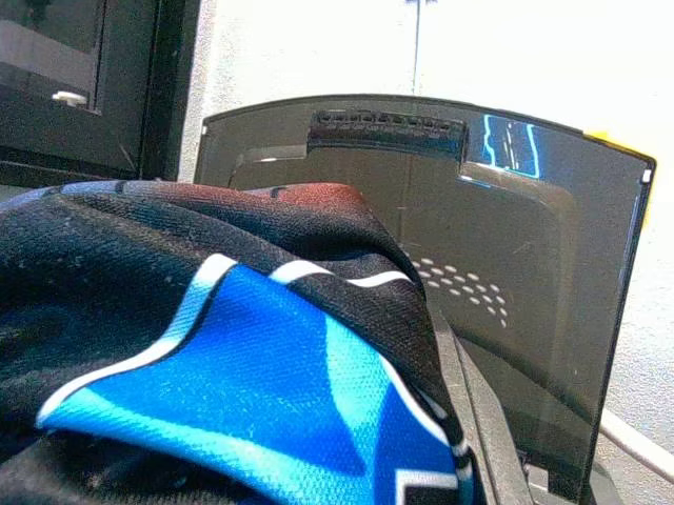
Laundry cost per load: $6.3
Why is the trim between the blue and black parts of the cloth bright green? It isn't green; the trim is white.
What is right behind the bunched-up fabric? A dark, see-through raised panel that looks like a lid is behind the fabric.
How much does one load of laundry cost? One load of laundry costs $6.3.
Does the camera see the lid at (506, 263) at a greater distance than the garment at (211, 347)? yep
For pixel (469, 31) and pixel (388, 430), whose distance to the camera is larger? pixel (469, 31)
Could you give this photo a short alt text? A bunched-up sporty fabric item sits in front of a raised, dark translucent lid against a pale wall.
